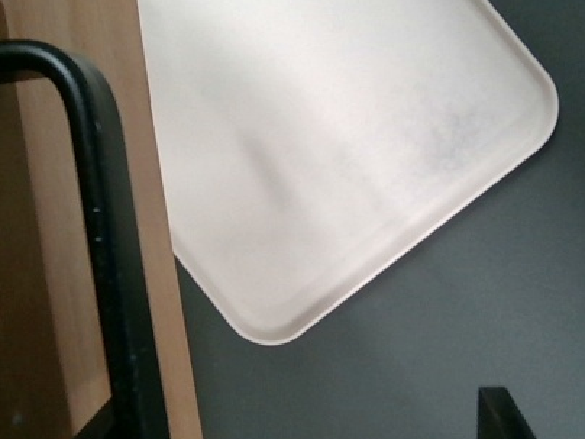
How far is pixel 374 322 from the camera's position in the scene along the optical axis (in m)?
0.385

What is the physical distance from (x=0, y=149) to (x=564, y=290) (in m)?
0.334

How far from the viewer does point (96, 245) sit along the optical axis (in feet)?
0.407

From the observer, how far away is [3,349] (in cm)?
14.2

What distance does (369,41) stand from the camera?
36.6 cm

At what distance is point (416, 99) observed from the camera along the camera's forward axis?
0.363 m

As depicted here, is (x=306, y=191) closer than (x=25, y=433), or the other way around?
(x=25, y=433)

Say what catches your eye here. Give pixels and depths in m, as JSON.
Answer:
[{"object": "handle bar", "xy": [120, 294], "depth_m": 0.125}]

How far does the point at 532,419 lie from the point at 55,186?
339 mm

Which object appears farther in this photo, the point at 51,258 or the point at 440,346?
the point at 440,346

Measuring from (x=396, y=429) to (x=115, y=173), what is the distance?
0.326m

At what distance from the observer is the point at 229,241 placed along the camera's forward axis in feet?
1.312

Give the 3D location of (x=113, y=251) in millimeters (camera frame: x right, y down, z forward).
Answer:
(-38, 7, 125)

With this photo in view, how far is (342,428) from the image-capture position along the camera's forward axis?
0.398m

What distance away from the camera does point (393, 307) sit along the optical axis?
0.381 m

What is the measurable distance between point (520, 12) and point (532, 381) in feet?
0.805

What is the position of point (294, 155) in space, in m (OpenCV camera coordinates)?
(0.002, -0.044, 0.384)

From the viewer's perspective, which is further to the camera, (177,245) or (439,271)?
(177,245)
